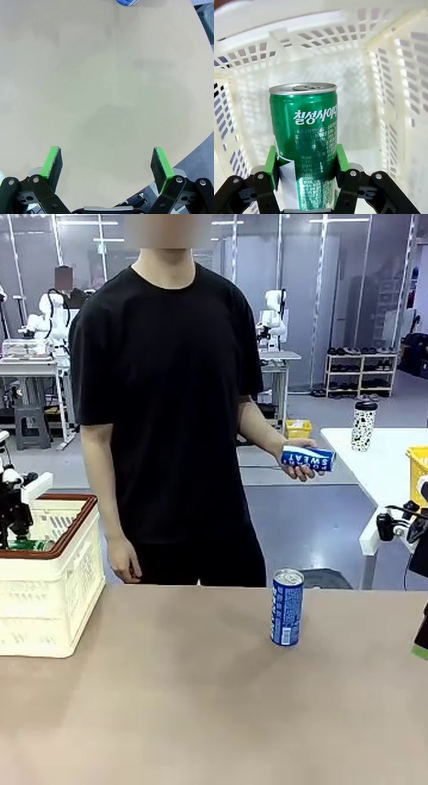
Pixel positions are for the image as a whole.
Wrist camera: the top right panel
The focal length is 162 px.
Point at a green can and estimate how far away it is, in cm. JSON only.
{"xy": [304, 129], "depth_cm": 10.4}
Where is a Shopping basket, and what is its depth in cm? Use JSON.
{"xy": [218, 66], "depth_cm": 17.0}
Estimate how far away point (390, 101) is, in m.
0.20
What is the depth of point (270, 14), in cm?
7.9
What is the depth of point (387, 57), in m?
0.18
